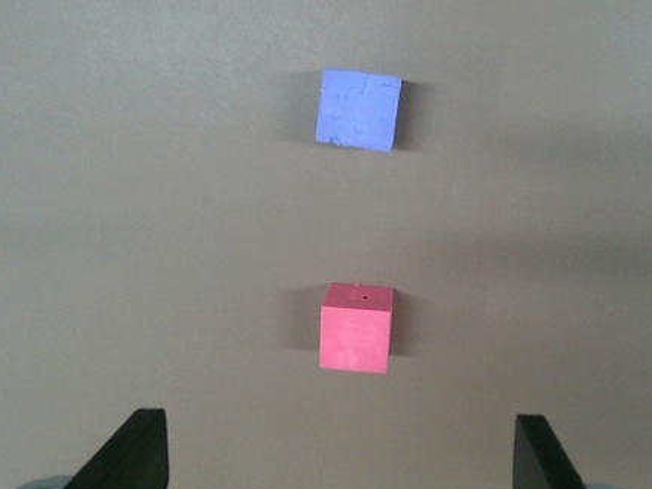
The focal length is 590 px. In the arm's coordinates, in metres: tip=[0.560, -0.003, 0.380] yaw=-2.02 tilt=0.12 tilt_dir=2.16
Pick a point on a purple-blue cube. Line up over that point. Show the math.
Purple-blue cube: at (359, 100)
Spot straight below the gripper: (394, 211)
Offset right in the picture ≈ -0.023 m
Offset up in the picture ≈ 0.099 m
Picture right, in the arm's axes = (cos(yaw), sin(yaw)) = (cos(-2.02), sin(-2.02)) = (-0.434, -0.901)
Picture up, in the arm's axes = (-sin(yaw), cos(yaw)) = (0.901, -0.434)
Move = offset right × picture right + offset up × picture up = -0.023 × (-0.434, -0.901) + 0.099 × (0.901, -0.434) = (0.099, -0.022) m
Goal = tip + move = (0.560, -0.003) + (0.099, -0.022) = (0.659, -0.025) m
Length of the move = √(0.099² + (-0.022)²) = 0.101 m
Lined up to begin with (within 0.02 m)? 0.101 ≥ 0.02, so no
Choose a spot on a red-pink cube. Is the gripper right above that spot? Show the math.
Red-pink cube: at (354, 316)
Spot straight below the gripper: (394, 211)
Offset right in the picture ≈ -0.032 m
Offset up in the picture ≈ -0.082 m
Picture right, in the arm's axes = (cos(yaw), sin(yaw)) = (cos(-2.02), sin(-2.02)) = (-0.434, -0.901)
Picture up, in the arm's axes = (-sin(yaw), cos(yaw)) = (0.901, -0.434)
Move = offset right × picture right + offset up × picture up = -0.032 × (-0.434, -0.901) + (-0.082) × (0.901, -0.434) = (-0.060, 0.064) m
Goal = tip + move = (0.560, -0.003) + (-0.060, 0.064) = (0.500, 0.061) m
Length of the move = √((-0.060)² + 0.064²) = 0.088 m
Lined up (within 0.02 m)? 0.088 ≥ 0.02, so no
